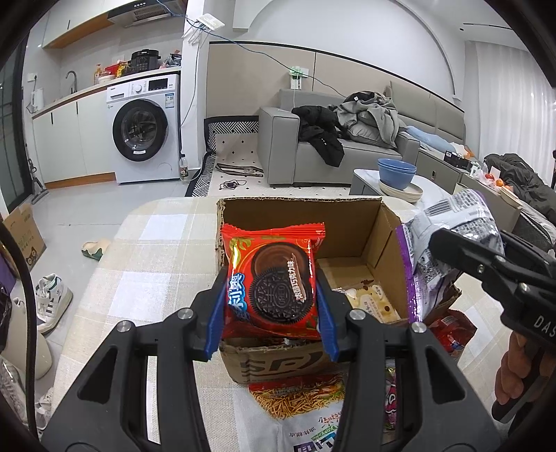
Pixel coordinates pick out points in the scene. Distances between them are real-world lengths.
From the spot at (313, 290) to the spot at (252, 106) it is 296.7 centimetres.
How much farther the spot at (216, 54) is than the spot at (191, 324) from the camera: 205.7 centimetres.
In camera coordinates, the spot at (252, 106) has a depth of 261.0 centimetres.
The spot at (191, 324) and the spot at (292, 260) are 6.0 centimetres apart.
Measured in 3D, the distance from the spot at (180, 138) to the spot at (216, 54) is 139.9 centimetres.
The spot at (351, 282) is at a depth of 32.9 centimetres.
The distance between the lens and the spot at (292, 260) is 11.0 centimetres.
